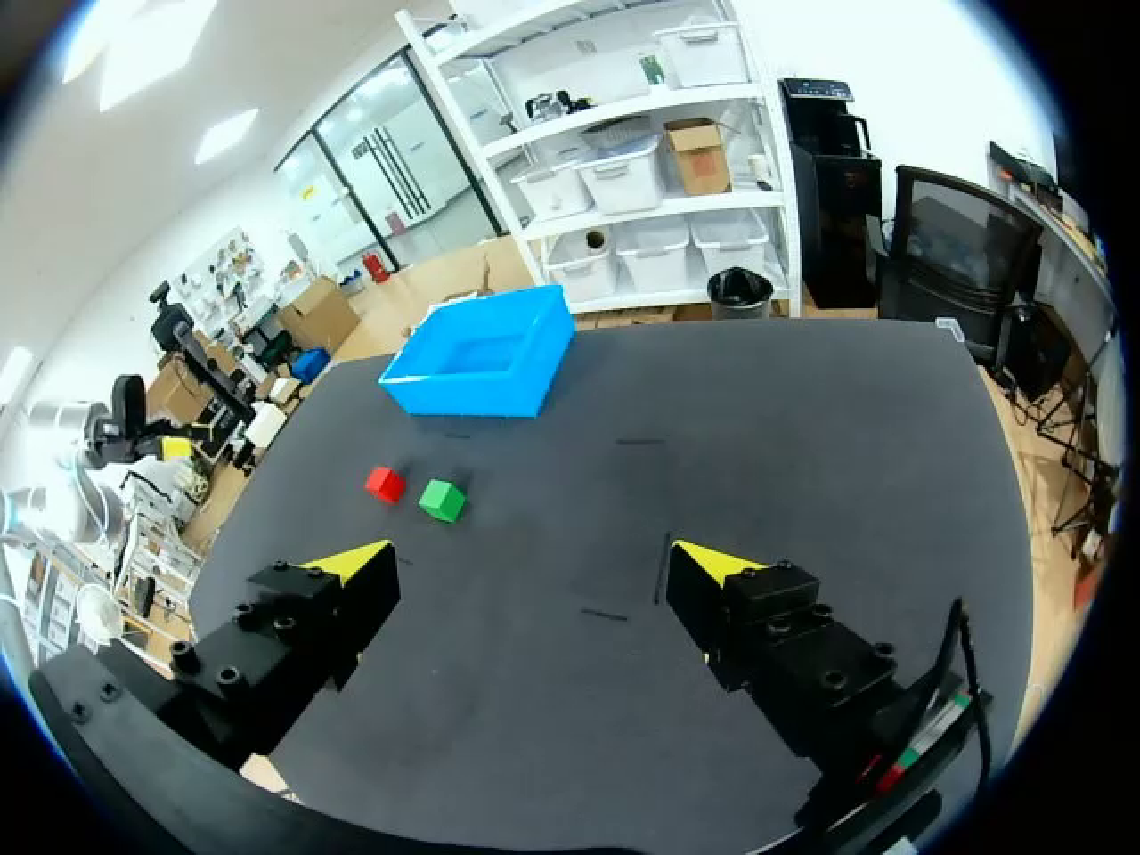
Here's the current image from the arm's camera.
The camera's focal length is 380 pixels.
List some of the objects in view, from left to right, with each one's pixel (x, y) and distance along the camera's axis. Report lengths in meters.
- blue plastic bin: [309, 366], 2.808 m
- brown cardboard box: [323, 316], 2.969 m
- red cube: [385, 483], 0.401 m
- green cube: [442, 501], 0.347 m
- blue plastic bin: [496, 355], 0.533 m
- white plastic storage box: [556, 191], 1.302 m
- white plastic storage box: [585, 273], 1.528 m
- white plastic storage box: [629, 177], 1.082 m
- white plastic storage box: [652, 252], 1.346 m
- white metal shelf: [675, 202], 1.131 m
- brown cardboard box: [697, 145], 0.935 m
- white plastic storage box: [725, 239], 1.267 m
- black trash can: [734, 293], 1.251 m

